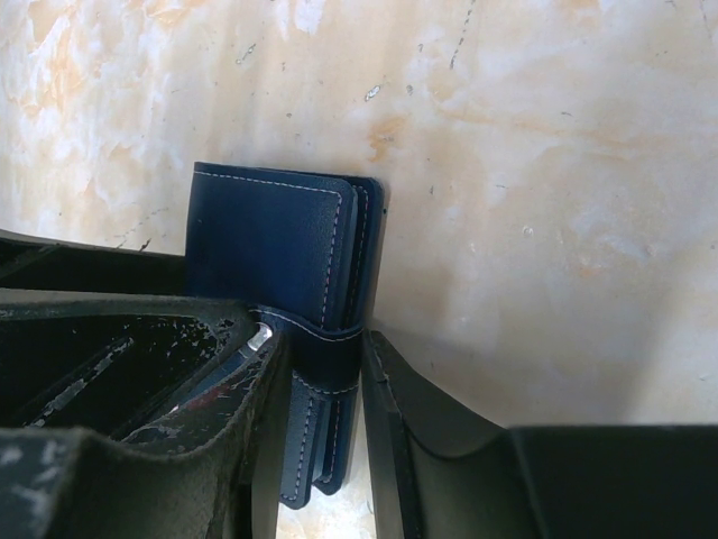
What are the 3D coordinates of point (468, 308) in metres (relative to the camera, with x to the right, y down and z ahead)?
(0.030, 0.011, 0.135)

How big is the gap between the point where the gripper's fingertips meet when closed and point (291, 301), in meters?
0.017

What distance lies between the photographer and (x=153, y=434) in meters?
0.072

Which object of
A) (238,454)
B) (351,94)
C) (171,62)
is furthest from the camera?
(171,62)

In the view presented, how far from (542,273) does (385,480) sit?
0.064 metres

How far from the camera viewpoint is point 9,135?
316 millimetres

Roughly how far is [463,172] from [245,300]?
0.260ft

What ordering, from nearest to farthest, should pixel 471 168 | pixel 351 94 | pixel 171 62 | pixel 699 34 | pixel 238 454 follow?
1. pixel 238 454
2. pixel 699 34
3. pixel 471 168
4. pixel 351 94
5. pixel 171 62

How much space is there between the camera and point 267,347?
127mm

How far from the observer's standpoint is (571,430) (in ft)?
0.113

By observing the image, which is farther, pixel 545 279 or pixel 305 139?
pixel 305 139

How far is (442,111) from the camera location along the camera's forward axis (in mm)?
137

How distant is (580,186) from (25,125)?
33.1 cm

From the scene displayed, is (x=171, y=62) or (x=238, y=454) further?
(x=171, y=62)

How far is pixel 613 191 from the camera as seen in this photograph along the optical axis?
0.113 m

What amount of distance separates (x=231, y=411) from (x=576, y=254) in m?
0.087

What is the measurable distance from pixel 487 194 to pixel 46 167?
0.274 meters

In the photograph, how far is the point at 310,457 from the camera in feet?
0.495

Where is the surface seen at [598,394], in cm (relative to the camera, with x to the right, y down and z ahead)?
(5.7, 3.0, 11.7)

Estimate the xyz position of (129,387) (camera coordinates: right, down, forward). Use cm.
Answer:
(-6.2, 3.2, 12.8)

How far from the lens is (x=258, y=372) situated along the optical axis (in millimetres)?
107

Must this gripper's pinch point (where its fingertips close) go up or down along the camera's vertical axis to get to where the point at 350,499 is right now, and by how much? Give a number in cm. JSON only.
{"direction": "down", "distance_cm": 5.5}

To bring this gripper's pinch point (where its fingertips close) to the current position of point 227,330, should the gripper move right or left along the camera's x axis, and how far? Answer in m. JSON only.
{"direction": "left", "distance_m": 0.030}

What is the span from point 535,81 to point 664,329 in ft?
0.216

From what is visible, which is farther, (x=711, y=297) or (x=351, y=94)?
(x=351, y=94)

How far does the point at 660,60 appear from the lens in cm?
10.7

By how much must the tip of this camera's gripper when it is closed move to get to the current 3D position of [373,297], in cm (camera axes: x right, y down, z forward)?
(1.3, -1.3, 0.2)
